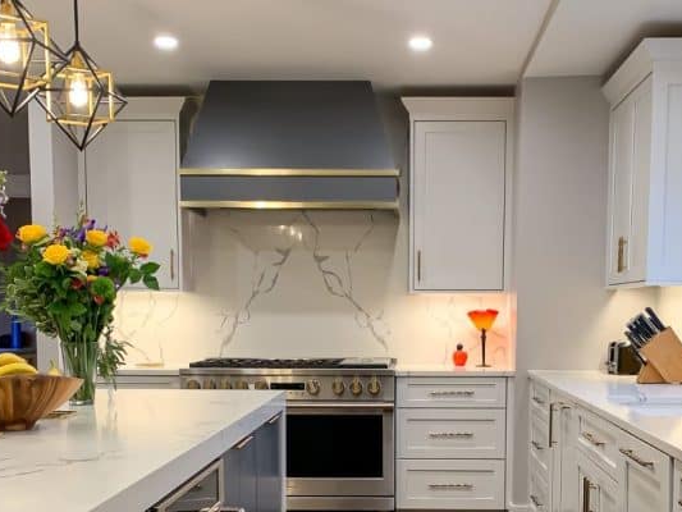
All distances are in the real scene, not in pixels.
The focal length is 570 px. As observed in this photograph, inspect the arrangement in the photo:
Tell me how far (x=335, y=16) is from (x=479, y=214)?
4.67 feet

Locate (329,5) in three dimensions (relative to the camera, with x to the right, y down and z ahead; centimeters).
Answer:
(-5, -104, 241)

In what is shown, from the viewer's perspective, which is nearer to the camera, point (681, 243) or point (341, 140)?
point (681, 243)

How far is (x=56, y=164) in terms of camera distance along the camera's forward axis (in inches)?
134

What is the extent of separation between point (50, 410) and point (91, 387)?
339 millimetres

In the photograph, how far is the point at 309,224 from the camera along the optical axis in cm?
373

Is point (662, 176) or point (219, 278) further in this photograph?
point (219, 278)

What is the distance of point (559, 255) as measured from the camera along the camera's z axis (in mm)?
3065

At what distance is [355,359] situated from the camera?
3.60 metres

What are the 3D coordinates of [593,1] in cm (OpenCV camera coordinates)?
(97, -98, 216)

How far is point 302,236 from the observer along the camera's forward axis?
3740mm

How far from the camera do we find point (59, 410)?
1.70 meters

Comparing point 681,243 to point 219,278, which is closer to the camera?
point 681,243

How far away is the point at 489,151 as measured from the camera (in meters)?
3.33

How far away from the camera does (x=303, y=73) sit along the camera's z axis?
326cm

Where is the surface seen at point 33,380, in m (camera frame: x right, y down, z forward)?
(-0.71, 0.29, 1.39)

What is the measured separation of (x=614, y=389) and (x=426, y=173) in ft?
5.23

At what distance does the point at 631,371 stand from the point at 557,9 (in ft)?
5.92

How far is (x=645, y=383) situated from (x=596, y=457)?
553 millimetres

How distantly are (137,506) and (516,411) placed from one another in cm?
250

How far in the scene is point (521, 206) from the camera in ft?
10.2

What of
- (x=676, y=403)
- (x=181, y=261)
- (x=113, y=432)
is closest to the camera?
(x=113, y=432)

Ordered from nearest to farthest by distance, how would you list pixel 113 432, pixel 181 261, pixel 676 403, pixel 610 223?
1. pixel 113 432
2. pixel 676 403
3. pixel 610 223
4. pixel 181 261
